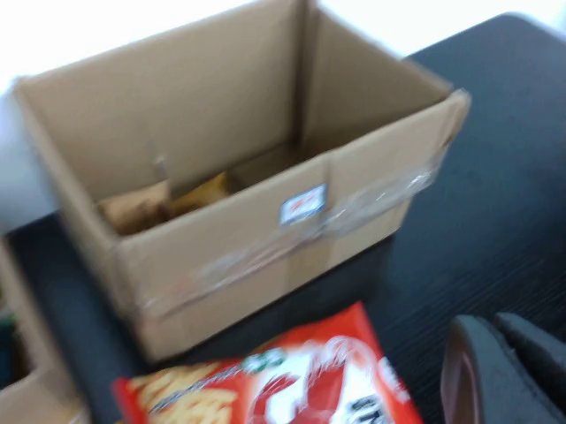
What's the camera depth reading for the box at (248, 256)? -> 399 mm.
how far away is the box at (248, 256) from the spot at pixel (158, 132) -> 174 mm.
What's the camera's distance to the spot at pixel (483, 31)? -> 874 mm.
